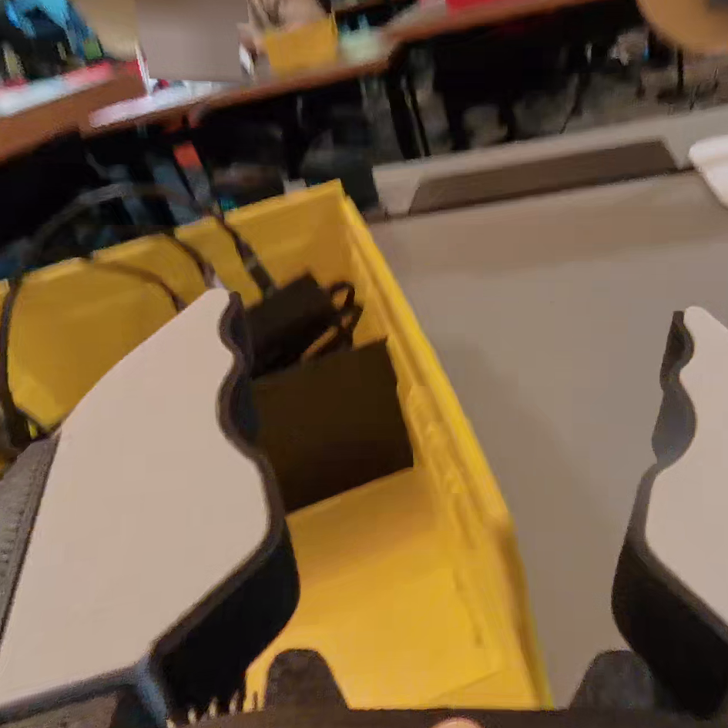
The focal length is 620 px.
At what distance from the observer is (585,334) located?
0.348 m

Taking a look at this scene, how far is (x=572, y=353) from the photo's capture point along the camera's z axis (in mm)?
338

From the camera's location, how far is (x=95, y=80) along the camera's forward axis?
0.672 m

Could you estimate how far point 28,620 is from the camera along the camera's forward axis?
0.240ft

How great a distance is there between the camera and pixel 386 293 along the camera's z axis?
0.806 feet

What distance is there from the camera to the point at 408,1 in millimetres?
2764

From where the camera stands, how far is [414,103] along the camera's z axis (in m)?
2.232

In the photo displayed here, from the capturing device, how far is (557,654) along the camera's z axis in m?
0.208

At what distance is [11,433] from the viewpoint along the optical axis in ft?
1.057
